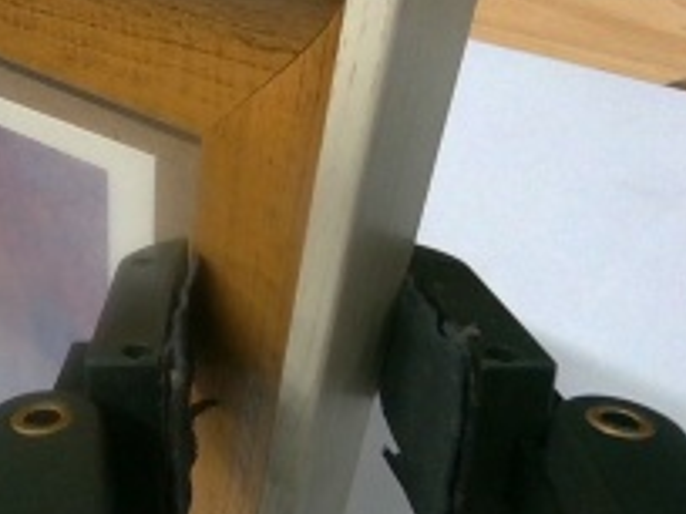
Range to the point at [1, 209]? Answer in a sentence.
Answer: The camera depth at the point at [1, 209] is 132 millimetres.
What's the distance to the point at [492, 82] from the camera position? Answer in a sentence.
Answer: The estimated depth of the point at [492, 82] from the camera is 349 millimetres.
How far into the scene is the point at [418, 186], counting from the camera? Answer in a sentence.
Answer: The estimated depth of the point at [418, 186] from the camera is 87 millimetres.
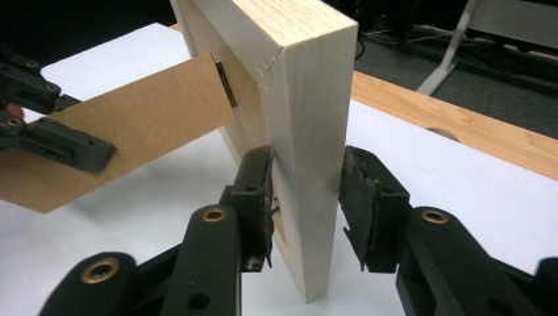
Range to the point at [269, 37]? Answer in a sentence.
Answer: The camera depth at the point at [269, 37] is 66 millimetres.
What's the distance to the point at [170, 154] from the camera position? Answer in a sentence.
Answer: The estimated depth of the point at [170, 154] from the camera is 317 millimetres.
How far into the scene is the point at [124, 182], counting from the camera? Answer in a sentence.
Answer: The estimated depth of the point at [124, 182] from the camera is 292 millimetres.
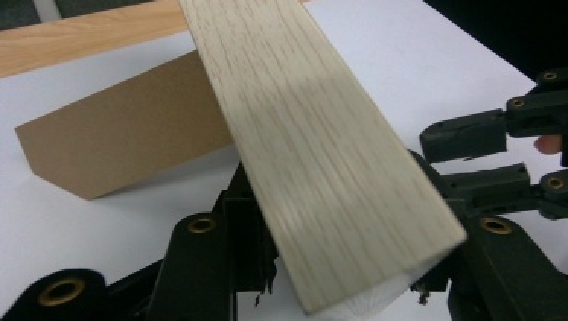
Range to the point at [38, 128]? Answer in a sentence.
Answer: The camera depth at the point at [38, 128] is 207 millimetres.
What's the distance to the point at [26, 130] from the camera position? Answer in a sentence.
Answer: The estimated depth of the point at [26, 130] from the camera is 210 millimetres.
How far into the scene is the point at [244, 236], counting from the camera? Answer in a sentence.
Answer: The estimated depth of the point at [244, 236] from the camera is 79 millimetres.
